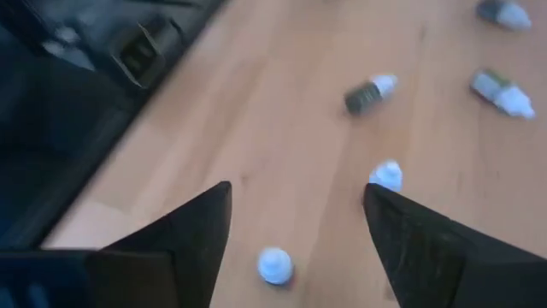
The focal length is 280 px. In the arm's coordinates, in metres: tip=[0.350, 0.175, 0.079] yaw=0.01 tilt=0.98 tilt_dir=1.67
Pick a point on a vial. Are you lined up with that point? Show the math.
Vial: at (514, 17)
Spot straight below the gripper: (304, 257)
Error right in the picture: about 0.206 m
Error up in the picture: about 0.202 m
Picture right, in the arm's axes = (cos(yaw), sin(yaw)) = (cos(0.01), sin(0.01)) = (1.000, 0.010)
Picture up, in the arm's axes = (-sin(yaw), cos(yaw)) = (-0.010, 1.000)
Move = error right * picture right + error up * picture up = 0.206 * (1.000, 0.010) + 0.202 * (-0.010, 1.000) = (0.204, 0.204) m
Goal = tip + move = (0.350, 0.175) + (0.204, 0.204) = (0.554, 0.379) m
Length of the move = sqrt(0.204^2 + 0.204^2) = 0.288 m
Lined up (within 0.02 m)? 0.288 >= 0.02, so no
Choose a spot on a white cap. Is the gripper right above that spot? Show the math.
White cap: at (274, 259)
Spot straight below the gripper: (304, 257)
Error right in the picture: about -0.014 m
Error up in the picture: about -0.011 m
Picture right, in the arm's axes = (cos(yaw), sin(yaw)) = (cos(0.01), sin(0.01)) = (1.000, 0.010)
Picture up, in the arm's axes = (-sin(yaw), cos(yaw)) = (-0.010, 1.000)
Move = error right * picture right + error up * picture up = -0.014 * (1.000, 0.010) + (-0.011) * (-0.010, 1.000) = (-0.014, -0.011) m
Goal = tip + move = (0.350, 0.175) + (-0.014, -0.011) = (0.336, 0.164) m
Length of the move = sqrt((-0.014)^2 + (-0.011)^2) = 0.018 m
Lined up (within 0.02 m)? 0.018 < 0.02, so yes
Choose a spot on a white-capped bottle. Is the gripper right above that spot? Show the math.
White-capped bottle: at (494, 88)
Spot straight below the gripper: (304, 257)
Error right in the picture: about 0.154 m
Error up in the picture: about 0.116 m
Picture right, in the arm's axes = (cos(yaw), sin(yaw)) = (cos(0.01), sin(0.01)) = (1.000, 0.010)
Picture up, in the arm's axes = (-sin(yaw), cos(yaw)) = (-0.010, 1.000)
Move = error right * picture right + error up * picture up = 0.154 * (1.000, 0.010) + 0.116 * (-0.010, 1.000) = (0.153, 0.118) m
Goal = tip + move = (0.350, 0.175) + (0.153, 0.118) = (0.503, 0.293) m
Length of the move = sqrt(0.153^2 + 0.118^2) = 0.193 m
Lined up (within 0.02 m)? 0.193 >= 0.02, so no
